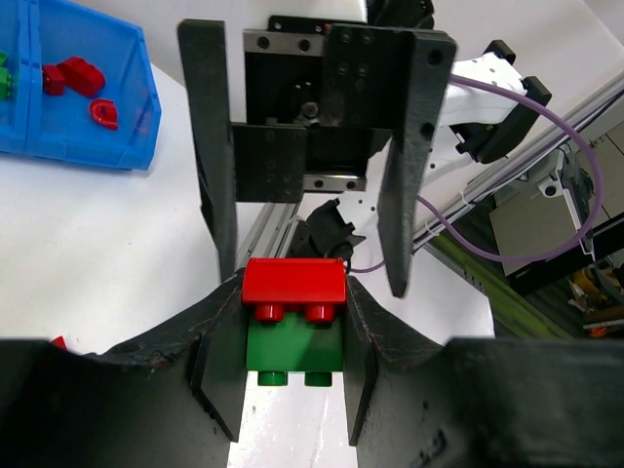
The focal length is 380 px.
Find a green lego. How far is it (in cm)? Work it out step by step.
Position in the image: (293, 345)
Opposite edges: (247, 349), (341, 349)
Span in pixels = 341 - 247 = 94 px
Real span: about 3.0 cm
Distance = focal length * real span / span in pixels = 380 * 3.0 / 94 = 12.1 cm
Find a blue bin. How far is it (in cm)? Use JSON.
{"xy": [68, 29], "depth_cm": 57.7}
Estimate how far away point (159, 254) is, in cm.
53.6
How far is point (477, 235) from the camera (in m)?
3.690
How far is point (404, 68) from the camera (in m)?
0.183
